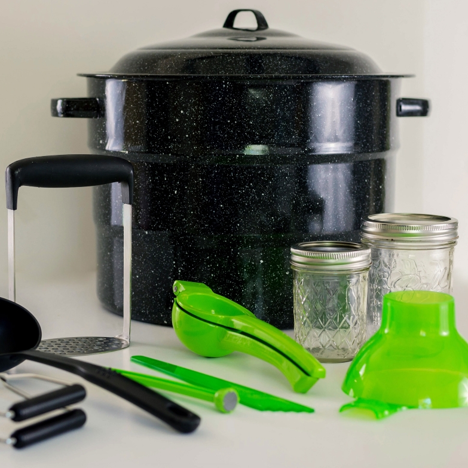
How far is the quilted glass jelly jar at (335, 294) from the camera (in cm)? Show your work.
Endpoints: (330, 241), (330, 362)
Physical size ≈ 12.1 cm
Size in the image = 362 - 241 = 121 px
Focal length ≈ 760 px
Depth = focal length × physical size / size in the image = 760 × 12.1 / 121 = 76.0 cm
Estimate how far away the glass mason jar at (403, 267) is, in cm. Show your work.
Endpoints: (369, 215), (369, 337)
Physical size ≈ 13.1 cm
Size in the image = 337 - 215 = 122 px
Depth = focal length × physical size / size in the image = 760 × 13.1 / 122 = 81.6 cm
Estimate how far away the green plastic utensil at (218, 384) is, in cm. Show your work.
Endpoints: (130, 357), (299, 411)
Physical size ≈ 15.0 cm
Size in the image = √((299 - 130)² + (411 - 357)²) = 177 px
Depth = focal length × physical size / size in the image = 760 × 15.0 / 177 = 64.4 cm
